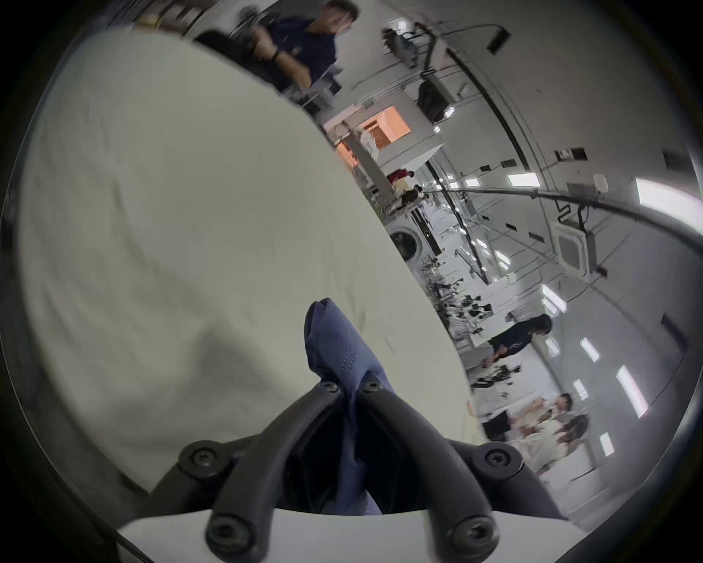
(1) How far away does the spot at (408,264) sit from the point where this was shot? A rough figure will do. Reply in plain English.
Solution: Along the camera's viewing axis, the spot at (408,264) is 90 in out.
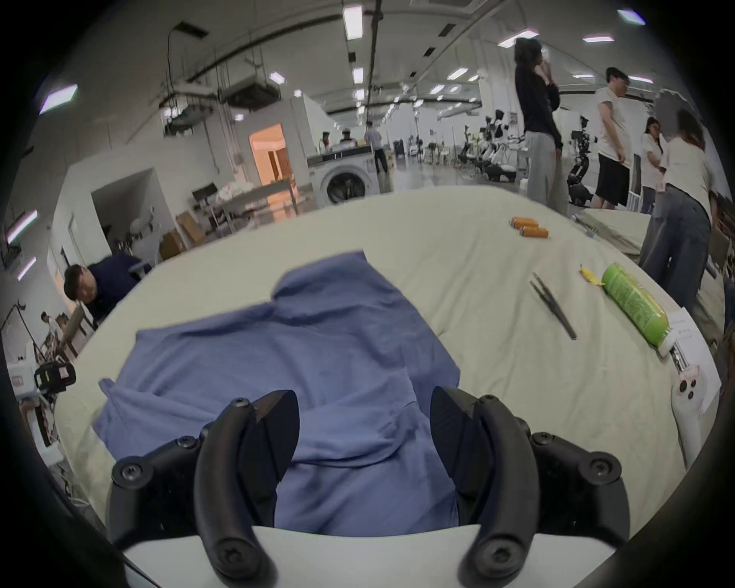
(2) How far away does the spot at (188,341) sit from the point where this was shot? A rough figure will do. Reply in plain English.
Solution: Along the camera's viewing axis, the spot at (188,341) is 12 in out.
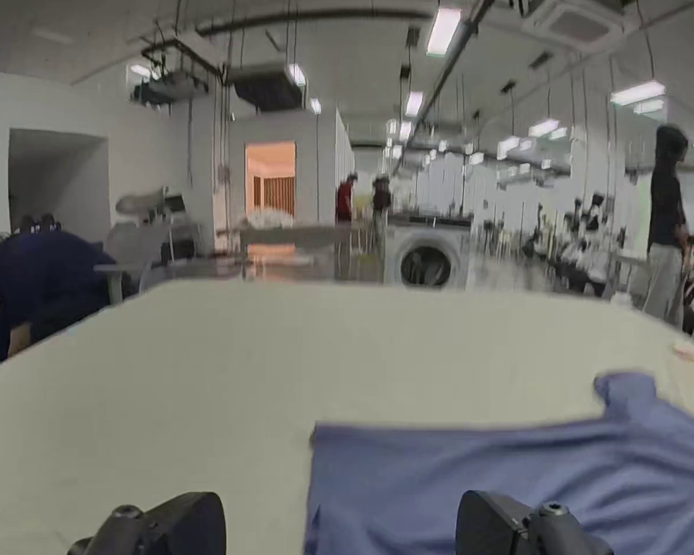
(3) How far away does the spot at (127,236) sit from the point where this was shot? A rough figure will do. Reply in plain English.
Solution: Along the camera's viewing axis, the spot at (127,236) is 63 in out.
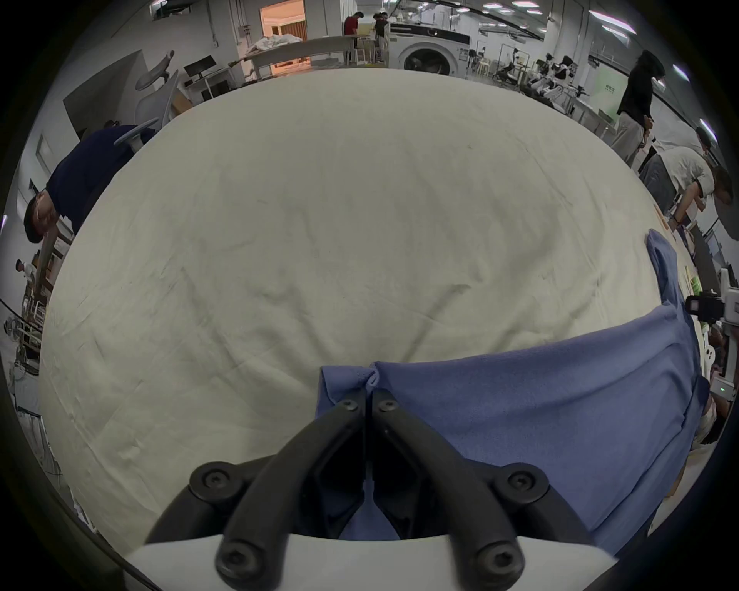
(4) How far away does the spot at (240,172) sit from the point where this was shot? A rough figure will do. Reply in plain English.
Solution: Along the camera's viewing axis, the spot at (240,172) is 6 in out.
